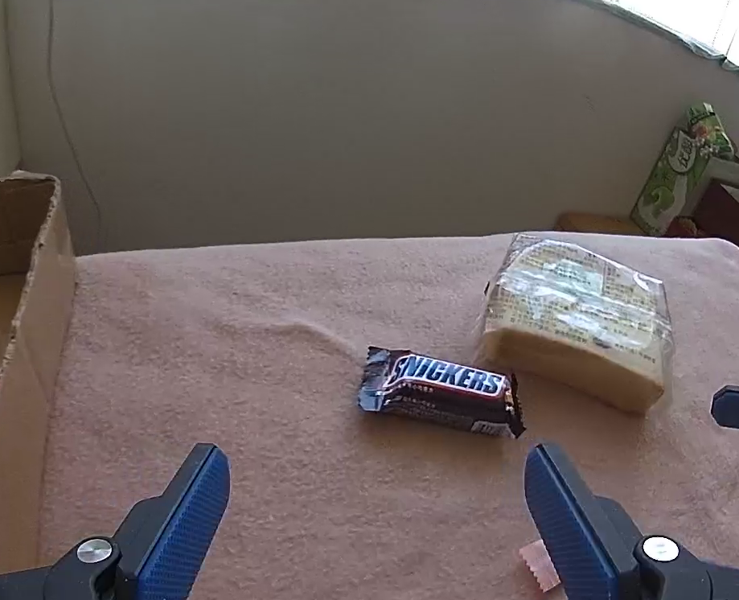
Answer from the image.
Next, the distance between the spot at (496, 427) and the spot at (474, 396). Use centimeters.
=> 2.0 cm.
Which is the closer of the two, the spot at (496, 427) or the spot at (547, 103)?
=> The spot at (496, 427).
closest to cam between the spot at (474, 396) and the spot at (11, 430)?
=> The spot at (11, 430).
